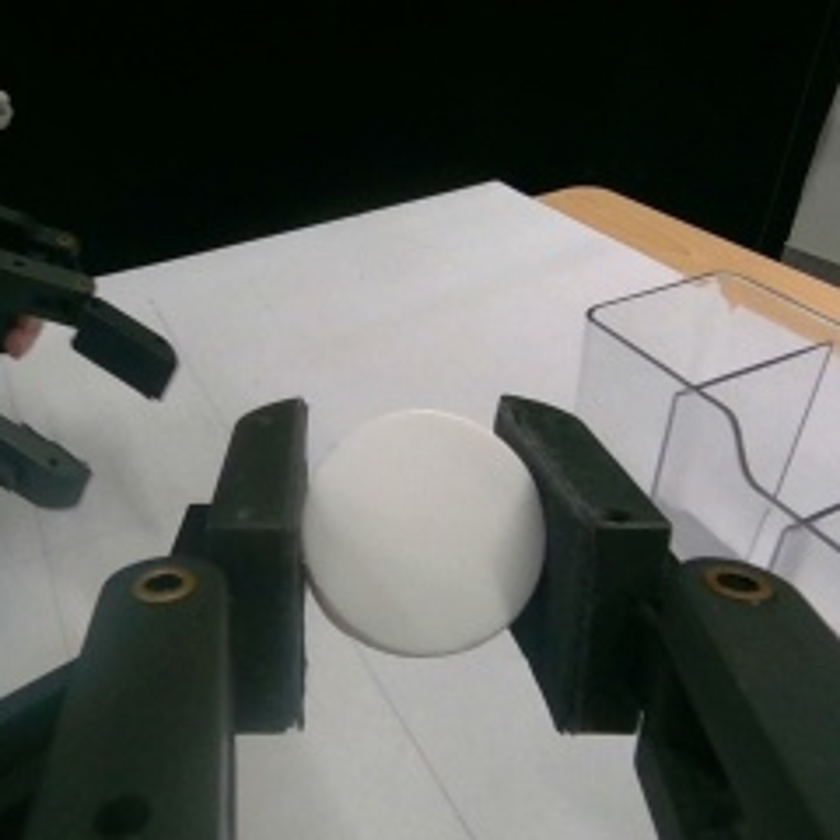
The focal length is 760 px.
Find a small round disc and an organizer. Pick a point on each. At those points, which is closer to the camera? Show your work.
Small round disc: at (425, 540), depth ≈ 8.5 cm
Organizer: at (834, 467), depth ≈ 23.8 cm
Comparison: 8.5 < 23.8
Answer: small round disc
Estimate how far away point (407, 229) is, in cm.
54.1
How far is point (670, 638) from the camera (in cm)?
6.9
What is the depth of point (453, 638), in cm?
8.3
